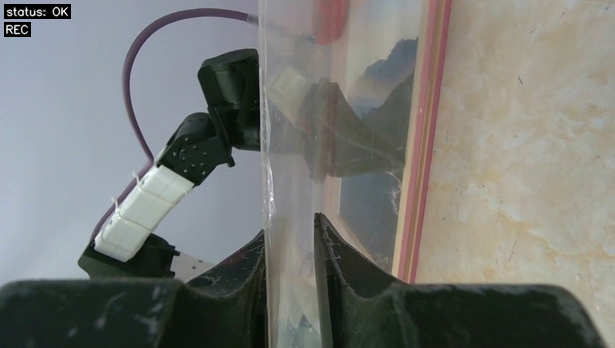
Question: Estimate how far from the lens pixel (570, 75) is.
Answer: 18.8 cm

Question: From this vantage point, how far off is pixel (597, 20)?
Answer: 17.4 cm

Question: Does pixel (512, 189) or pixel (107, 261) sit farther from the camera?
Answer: pixel (107, 261)

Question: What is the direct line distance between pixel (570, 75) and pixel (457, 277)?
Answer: 18.7 cm

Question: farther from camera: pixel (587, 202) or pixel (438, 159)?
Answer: pixel (438, 159)

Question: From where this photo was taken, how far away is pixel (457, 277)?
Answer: 29.0 cm

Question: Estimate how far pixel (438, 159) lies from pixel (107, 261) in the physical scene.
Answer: 45.6 cm

